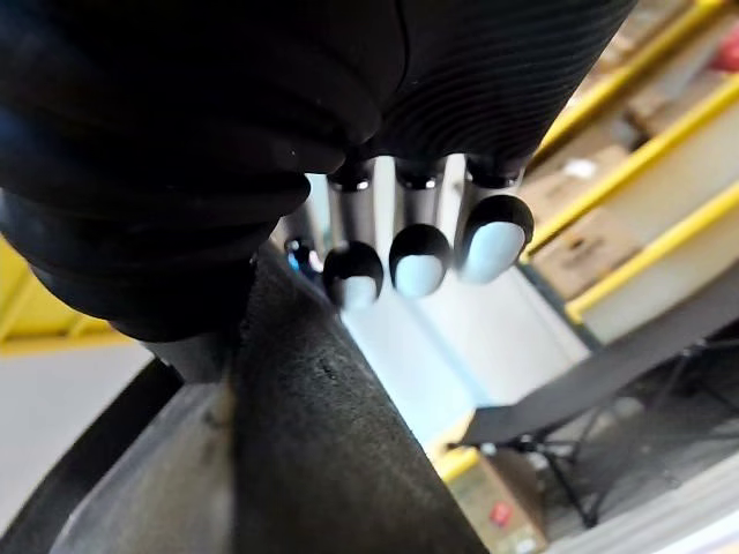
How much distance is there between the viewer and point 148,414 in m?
0.084

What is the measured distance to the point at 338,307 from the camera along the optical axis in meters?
0.120

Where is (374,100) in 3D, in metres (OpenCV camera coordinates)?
(0.003, -0.033, 0.061)

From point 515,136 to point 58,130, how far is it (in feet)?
0.254

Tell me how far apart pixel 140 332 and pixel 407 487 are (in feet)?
0.232

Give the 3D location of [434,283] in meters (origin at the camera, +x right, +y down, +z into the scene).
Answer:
(0.028, -0.003, 0.132)

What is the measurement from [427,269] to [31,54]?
4.32 inches

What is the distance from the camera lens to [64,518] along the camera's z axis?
0.081 meters

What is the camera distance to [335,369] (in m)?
0.089

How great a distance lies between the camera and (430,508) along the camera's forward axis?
0.083m

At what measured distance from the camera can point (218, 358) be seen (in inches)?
3.00

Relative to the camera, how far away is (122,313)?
2.70 inches

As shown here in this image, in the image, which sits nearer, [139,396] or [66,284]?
[66,284]

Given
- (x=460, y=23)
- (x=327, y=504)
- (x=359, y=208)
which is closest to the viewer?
(x=460, y=23)

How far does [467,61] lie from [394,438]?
0.086m

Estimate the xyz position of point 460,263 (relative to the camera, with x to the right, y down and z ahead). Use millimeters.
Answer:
(37, -10, 130)

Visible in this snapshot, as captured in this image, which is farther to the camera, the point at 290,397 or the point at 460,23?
the point at 290,397

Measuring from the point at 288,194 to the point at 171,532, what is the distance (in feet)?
0.248

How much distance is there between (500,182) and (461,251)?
0.030 m

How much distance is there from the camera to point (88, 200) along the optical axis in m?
0.049

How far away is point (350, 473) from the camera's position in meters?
0.080

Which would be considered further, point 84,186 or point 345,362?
point 345,362

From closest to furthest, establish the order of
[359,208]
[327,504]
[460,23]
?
1. [460,23]
2. [327,504]
3. [359,208]
